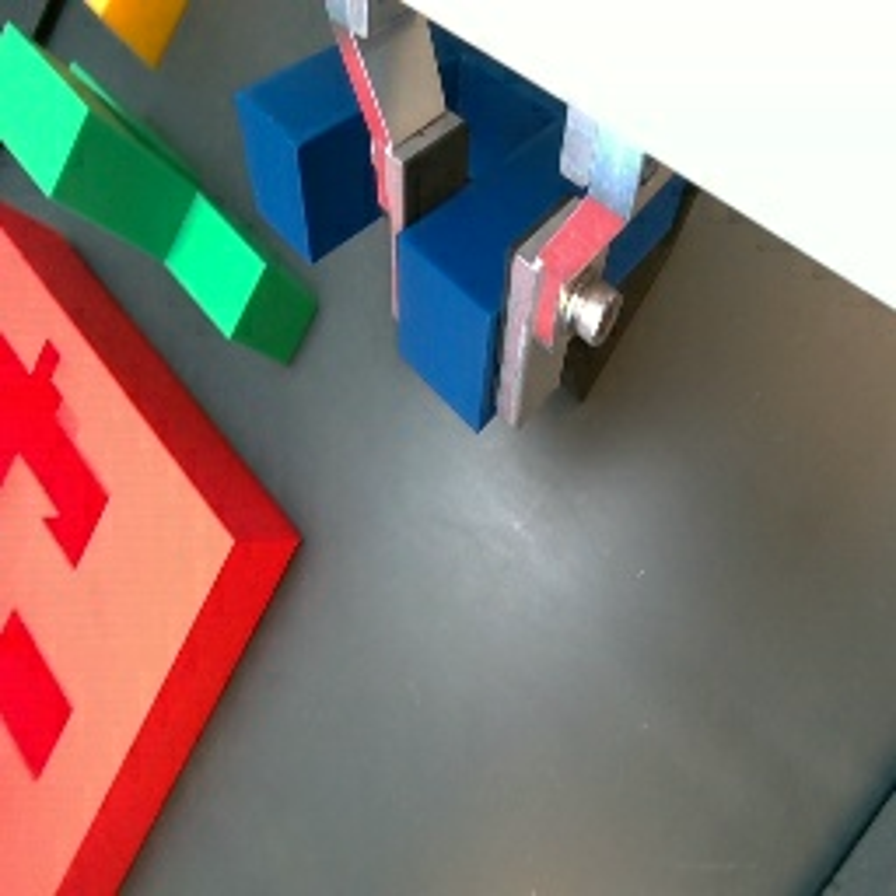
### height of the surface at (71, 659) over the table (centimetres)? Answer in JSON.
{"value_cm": 5.3}

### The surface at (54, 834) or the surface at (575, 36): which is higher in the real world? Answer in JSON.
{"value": "surface at (575, 36)"}

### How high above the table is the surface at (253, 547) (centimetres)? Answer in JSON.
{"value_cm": 3.9}

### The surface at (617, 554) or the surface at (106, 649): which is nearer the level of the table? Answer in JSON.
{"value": "surface at (617, 554)"}

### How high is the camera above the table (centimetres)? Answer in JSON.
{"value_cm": 24.0}

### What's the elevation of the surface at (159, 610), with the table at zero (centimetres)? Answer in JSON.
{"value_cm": 5.4}

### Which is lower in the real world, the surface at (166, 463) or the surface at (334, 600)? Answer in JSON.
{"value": "surface at (334, 600)"}

